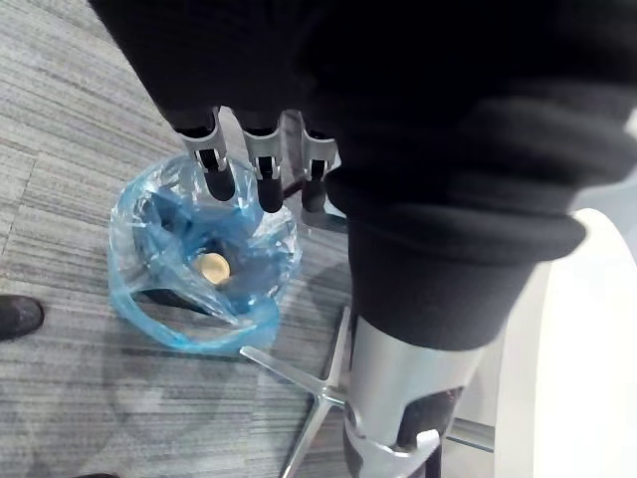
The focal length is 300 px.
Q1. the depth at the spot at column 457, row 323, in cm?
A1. roughly 6.8 cm

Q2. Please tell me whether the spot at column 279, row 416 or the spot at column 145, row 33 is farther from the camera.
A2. the spot at column 279, row 416

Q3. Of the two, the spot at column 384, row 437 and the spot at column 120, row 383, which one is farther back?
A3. the spot at column 120, row 383

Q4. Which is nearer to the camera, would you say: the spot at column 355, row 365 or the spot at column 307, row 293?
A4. the spot at column 355, row 365

